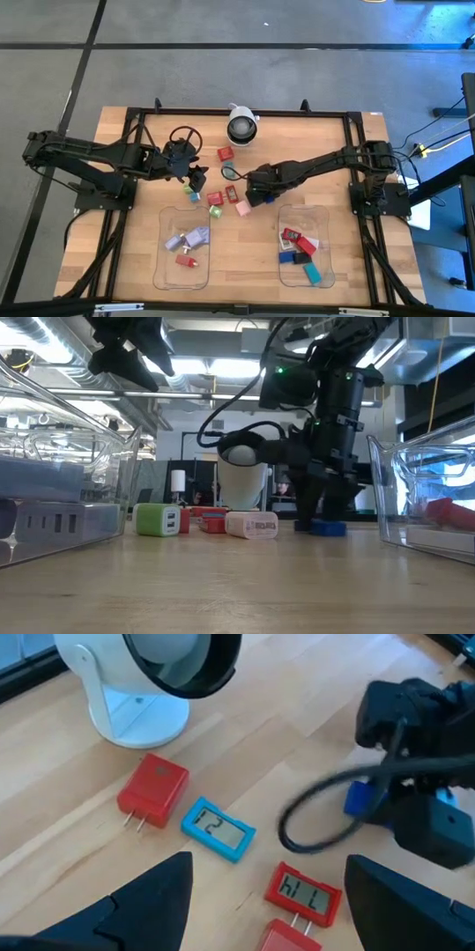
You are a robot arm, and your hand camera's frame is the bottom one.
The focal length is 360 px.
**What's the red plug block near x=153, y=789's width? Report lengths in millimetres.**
47 millimetres.

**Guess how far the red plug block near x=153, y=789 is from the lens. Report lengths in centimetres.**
32.0 centimetres.

